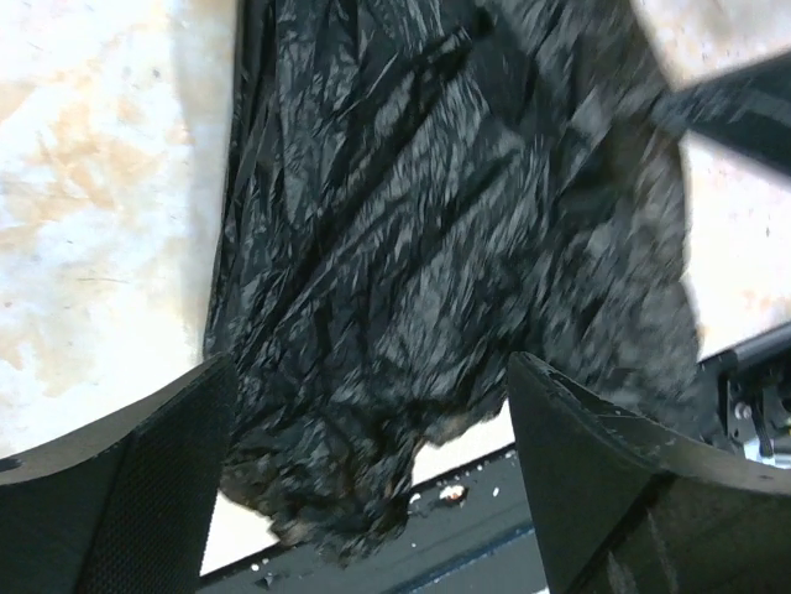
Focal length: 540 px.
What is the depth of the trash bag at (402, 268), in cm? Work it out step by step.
True size ≈ 25.1 cm
Edges: (213, 291), (685, 235)
Size in pixels = √((685 − 213)² + (291 − 235)²) = 475 px
Depth = focal length × true size ÷ size in pixels = 540 × 25.1 ÷ 475 = 28.5 cm
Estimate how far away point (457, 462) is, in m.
0.334
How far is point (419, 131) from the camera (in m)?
0.265
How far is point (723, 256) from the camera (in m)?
0.404
